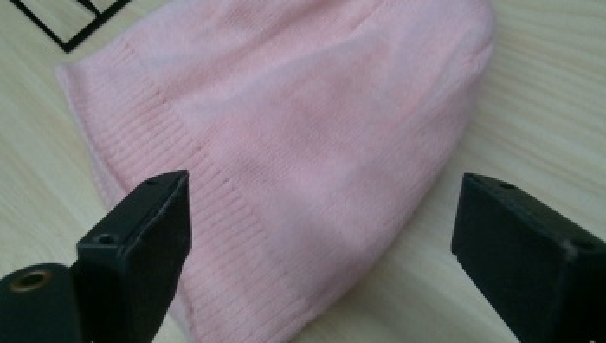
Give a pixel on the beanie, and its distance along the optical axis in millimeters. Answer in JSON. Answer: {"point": [300, 120], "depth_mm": 170}
